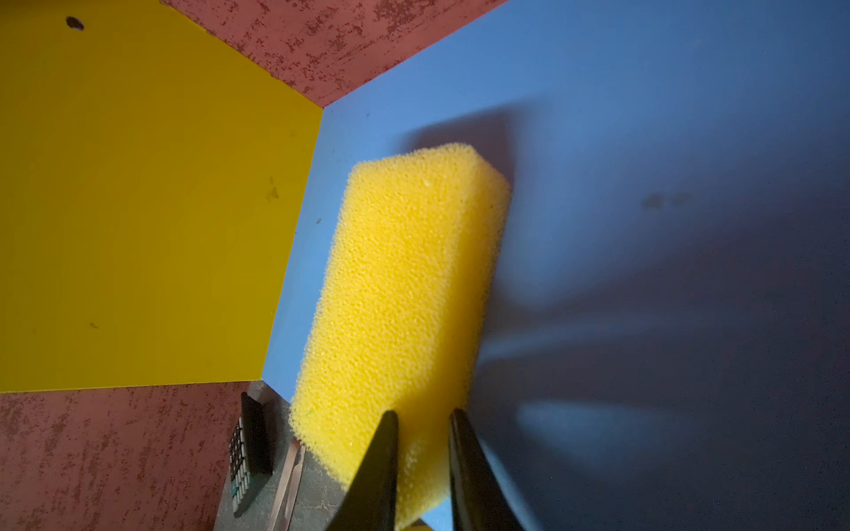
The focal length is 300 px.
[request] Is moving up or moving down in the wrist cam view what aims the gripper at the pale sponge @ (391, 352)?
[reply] up
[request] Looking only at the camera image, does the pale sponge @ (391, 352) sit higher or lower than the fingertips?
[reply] higher
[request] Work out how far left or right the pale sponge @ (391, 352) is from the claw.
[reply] left: 0.8 cm
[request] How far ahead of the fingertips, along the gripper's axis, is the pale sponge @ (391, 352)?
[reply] 1.3 cm
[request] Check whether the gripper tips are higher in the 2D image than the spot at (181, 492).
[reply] yes
